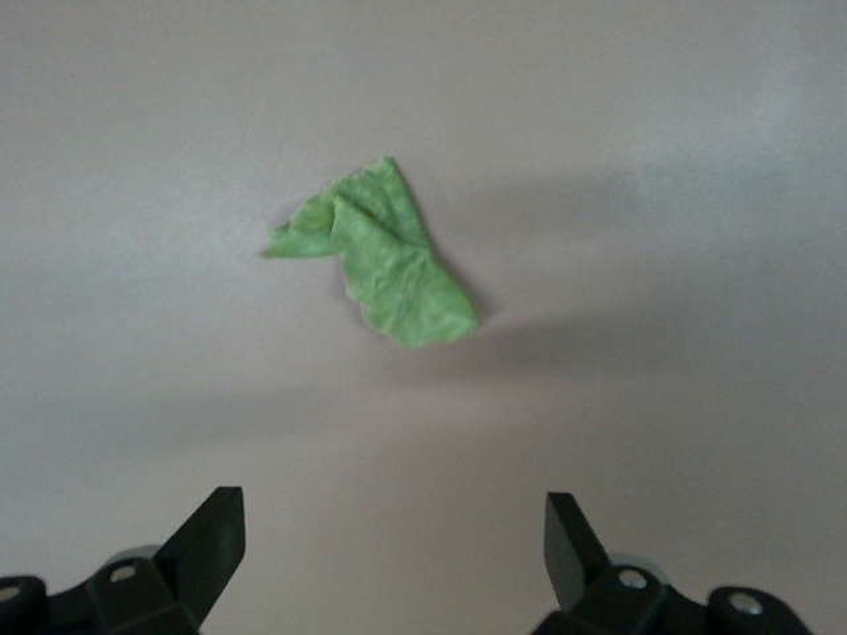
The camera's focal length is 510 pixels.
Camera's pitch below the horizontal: 80°
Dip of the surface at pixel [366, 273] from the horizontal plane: 17°
